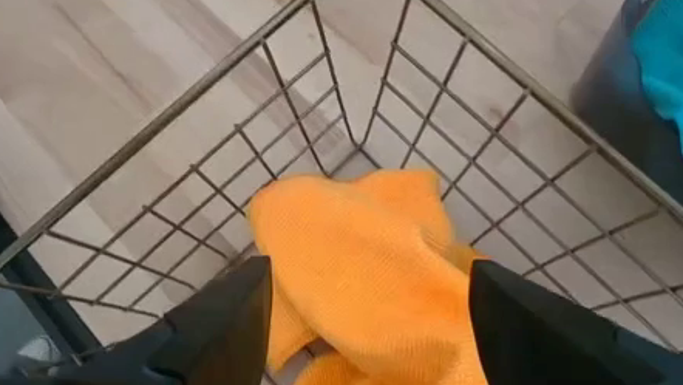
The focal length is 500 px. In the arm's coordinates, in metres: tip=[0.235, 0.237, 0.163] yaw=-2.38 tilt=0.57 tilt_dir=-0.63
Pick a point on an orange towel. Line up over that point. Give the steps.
Orange towel: at (402, 305)
Going straight down, the gripper lands at: (378, 283)
Offset right in the picture ≈ 0.009 m
Offset up in the picture ≈ -0.009 m
Picture right, in the arm's axes = (cos(yaw), sin(yaw)) = (cos(-2.38), sin(-2.38)) = (-0.724, -0.690)
Picture up, in the arm's axes = (-sin(yaw), cos(yaw)) = (0.690, -0.724)
Move = offset right × picture right + offset up × picture up = 0.009 × (-0.724, -0.690) + (-0.009) × (0.690, -0.724) = (-0.013, 0.000) m
Target = tip + move = (0.235, 0.237) + (-0.013, 0.000) = (0.222, 0.237) m
Length of the move = √((-0.013)² + 0.000²) = 0.013 m
Lined up before the move (within 0.02 m)? 0.013 < 0.02, so yes
